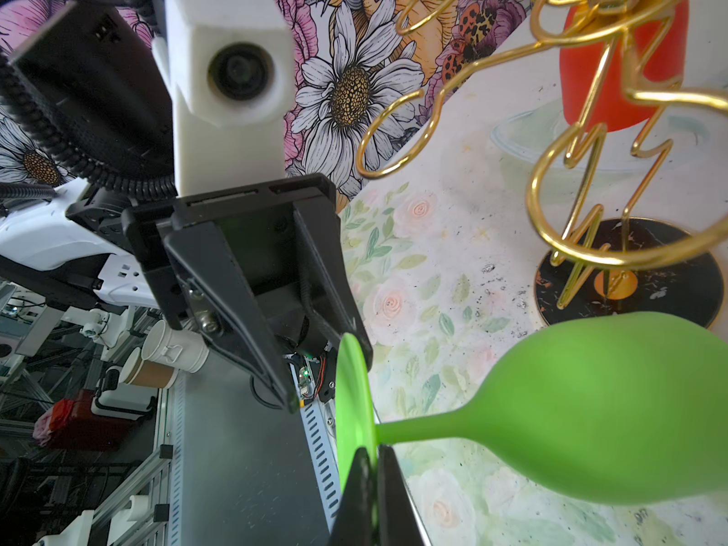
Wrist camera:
farther target (the point at (485, 499), the point at (436, 159)): point at (436, 159)
distance to the point at (527, 112) minus distance to the point at (181, 130) (inches): 15
3D distance between the point at (449, 227) and the point at (436, 159) (inches): 6
the point at (266, 195) depth from viewpoint (inches): 6
estimated depth of the point at (237, 123) (inches): 5
the point at (449, 227) distance to camera (inches): 20
range the point at (266, 195) to the point at (485, 499) (inches): 14
